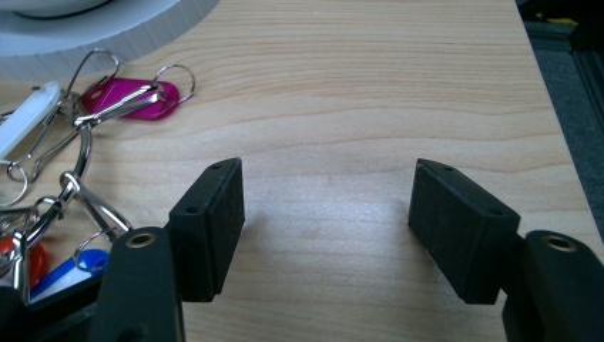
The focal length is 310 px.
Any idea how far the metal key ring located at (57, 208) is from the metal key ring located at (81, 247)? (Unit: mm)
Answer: 16 mm
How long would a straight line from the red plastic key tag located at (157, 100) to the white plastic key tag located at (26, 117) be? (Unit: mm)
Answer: 50 mm
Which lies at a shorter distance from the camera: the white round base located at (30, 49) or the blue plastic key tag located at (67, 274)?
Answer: the blue plastic key tag
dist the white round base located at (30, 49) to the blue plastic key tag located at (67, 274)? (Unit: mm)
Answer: 113 mm
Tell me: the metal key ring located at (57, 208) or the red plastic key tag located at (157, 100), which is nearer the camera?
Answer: the metal key ring
